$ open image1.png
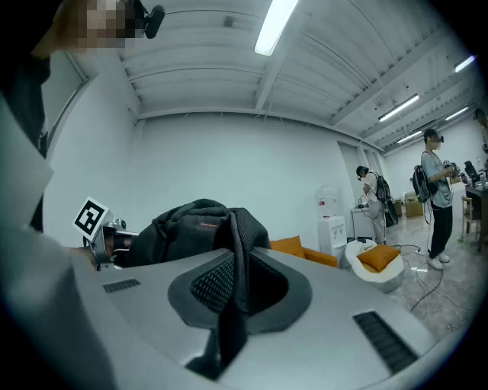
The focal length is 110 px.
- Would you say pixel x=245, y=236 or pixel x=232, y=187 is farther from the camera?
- Of pixel x=245, y=236 and pixel x=232, y=187, the camera is farther from pixel x=232, y=187.
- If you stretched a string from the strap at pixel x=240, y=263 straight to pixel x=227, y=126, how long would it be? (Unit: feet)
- The segment joining the strap at pixel x=240, y=263 and pixel x=227, y=126 has a length of 6.5 ft.
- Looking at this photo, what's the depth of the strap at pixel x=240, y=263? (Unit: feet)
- From the lens, the strap at pixel x=240, y=263 is about 0.3 ft away.
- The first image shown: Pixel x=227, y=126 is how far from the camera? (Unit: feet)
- The depth of pixel x=227, y=126 is 5.6 ft.
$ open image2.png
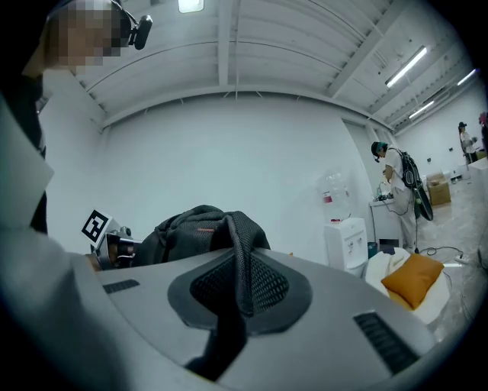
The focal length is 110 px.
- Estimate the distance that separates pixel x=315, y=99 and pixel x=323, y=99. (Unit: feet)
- Going straight from pixel x=315, y=99 to pixel x=323, y=99 covers 0.7 ft.
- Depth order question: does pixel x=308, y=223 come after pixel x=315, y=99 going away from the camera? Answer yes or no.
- no
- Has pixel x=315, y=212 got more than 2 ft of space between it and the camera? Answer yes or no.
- yes
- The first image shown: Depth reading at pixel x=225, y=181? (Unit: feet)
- The camera's distance to pixel x=225, y=181 comes out to 5.0 ft.
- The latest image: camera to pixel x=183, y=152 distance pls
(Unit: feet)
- The camera sees pixel x=183, y=152 at a depth of 3.7 ft.
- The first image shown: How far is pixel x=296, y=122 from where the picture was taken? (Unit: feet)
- The depth at pixel x=296, y=122 is 6.8 ft.
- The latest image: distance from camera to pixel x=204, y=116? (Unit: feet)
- The estimated depth of pixel x=204, y=116 from the camera is 4.1 ft.
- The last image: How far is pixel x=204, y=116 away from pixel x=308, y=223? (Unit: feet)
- Between pixel x=204, y=116 and pixel x=308, y=223, the distance is 5.8 ft.
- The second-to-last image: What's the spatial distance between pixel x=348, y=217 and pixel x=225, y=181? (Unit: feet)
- A straight line from pixel x=348, y=217 to pixel x=225, y=181 would be 8.3 ft long.
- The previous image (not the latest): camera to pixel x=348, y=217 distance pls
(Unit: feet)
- The z-distance from the camera to pixel x=348, y=217 is 6.2 ft.
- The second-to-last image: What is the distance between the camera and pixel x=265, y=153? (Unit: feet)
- Relative to the camera, pixel x=265, y=153 sits at a depth of 5.7 ft.
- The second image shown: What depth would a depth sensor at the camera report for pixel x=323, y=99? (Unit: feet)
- Measured from the camera, pixel x=323, y=99 is 4.9 ft away.
